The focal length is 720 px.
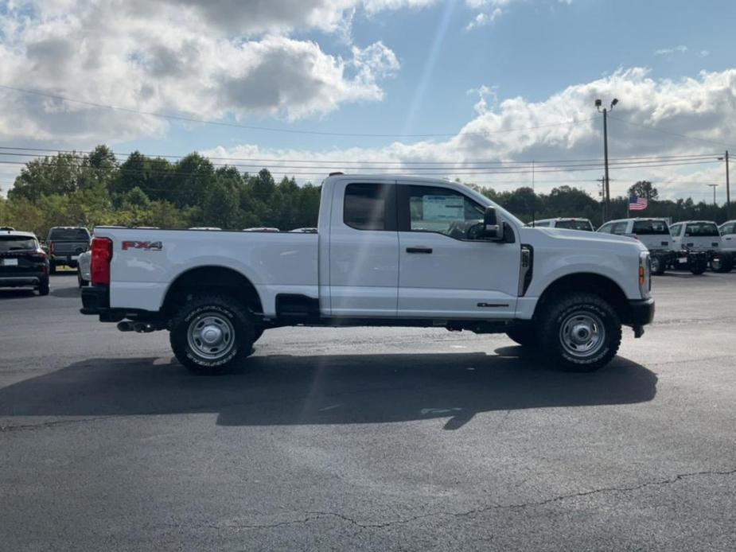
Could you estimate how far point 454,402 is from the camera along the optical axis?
6824 mm

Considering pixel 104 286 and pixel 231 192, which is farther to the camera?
pixel 231 192

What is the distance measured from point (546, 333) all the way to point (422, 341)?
9.18 feet

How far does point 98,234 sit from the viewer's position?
7.98 meters

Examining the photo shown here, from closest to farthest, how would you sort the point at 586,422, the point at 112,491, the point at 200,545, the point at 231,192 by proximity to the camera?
the point at 200,545
the point at 112,491
the point at 586,422
the point at 231,192

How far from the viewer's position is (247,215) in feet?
205

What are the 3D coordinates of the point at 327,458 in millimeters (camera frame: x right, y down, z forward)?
(-286, 1287, 5082)

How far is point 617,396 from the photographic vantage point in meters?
7.08

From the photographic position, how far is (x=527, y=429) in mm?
5848

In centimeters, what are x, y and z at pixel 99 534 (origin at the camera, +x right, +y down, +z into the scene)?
(-142, 137, 383)

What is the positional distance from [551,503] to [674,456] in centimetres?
140

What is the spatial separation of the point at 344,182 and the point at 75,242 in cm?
2283

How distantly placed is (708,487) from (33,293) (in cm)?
1853

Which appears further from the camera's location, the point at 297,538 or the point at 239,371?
the point at 239,371

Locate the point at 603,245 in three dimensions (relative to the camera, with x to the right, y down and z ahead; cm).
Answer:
(272, -35, 832)

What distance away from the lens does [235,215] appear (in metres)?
64.3

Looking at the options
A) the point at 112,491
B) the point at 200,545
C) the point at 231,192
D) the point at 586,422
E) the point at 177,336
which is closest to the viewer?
the point at 200,545

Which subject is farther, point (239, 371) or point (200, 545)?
point (239, 371)

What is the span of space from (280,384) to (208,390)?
29.9 inches

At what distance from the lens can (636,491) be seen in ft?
14.5

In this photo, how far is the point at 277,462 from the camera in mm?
5000

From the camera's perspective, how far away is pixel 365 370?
845cm

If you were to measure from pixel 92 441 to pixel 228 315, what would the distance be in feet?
8.66
